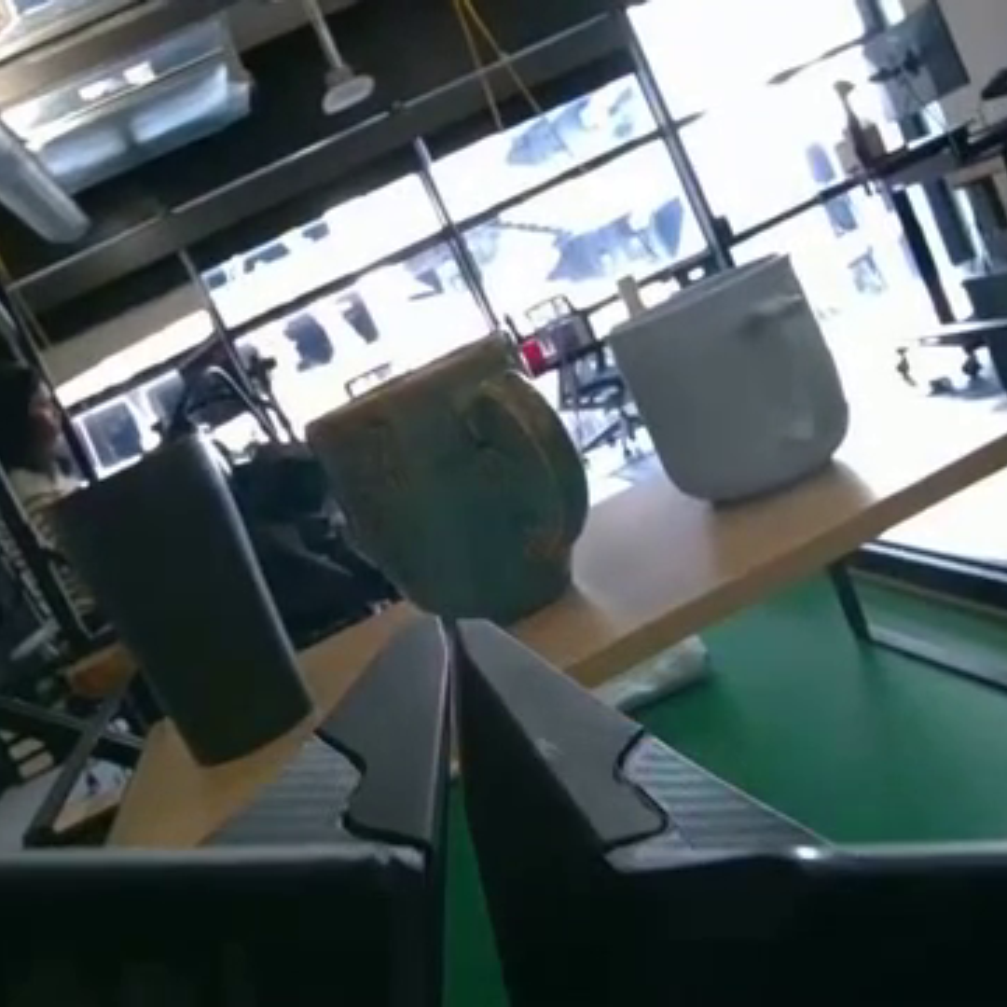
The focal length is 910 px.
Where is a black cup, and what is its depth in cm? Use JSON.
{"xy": [149, 530], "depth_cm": 40.5}
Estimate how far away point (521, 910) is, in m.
0.079
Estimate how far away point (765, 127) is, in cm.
395.2
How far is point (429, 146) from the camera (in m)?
4.015
